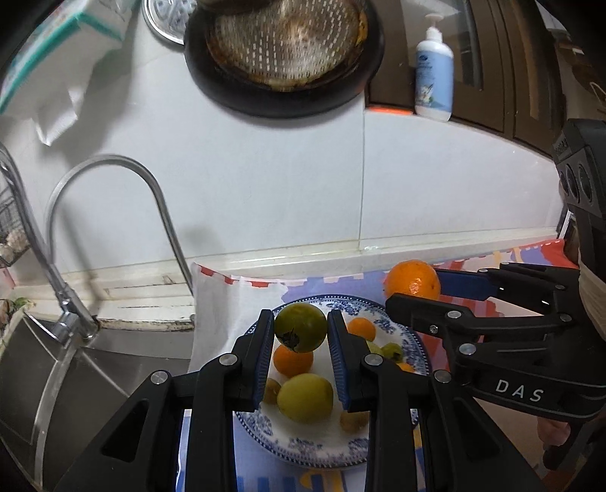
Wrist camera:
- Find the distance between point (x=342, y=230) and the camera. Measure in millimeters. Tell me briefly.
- Point (x=342, y=230) has a depth from the camera of 332 millimeters.
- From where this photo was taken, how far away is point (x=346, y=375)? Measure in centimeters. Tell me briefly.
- The distance from the camera to point (x=346, y=375) is 7 centimeters.
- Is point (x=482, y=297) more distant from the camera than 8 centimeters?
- Yep
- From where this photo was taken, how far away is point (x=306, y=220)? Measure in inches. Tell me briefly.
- Point (x=306, y=220) is at a depth of 12 inches.
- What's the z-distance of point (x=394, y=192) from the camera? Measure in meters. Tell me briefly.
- In camera coordinates, point (x=394, y=192) has a depth of 0.30 meters.
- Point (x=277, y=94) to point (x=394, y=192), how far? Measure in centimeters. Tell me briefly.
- As the crow flies, point (x=277, y=94) to point (x=394, y=192) is 20 centimeters.
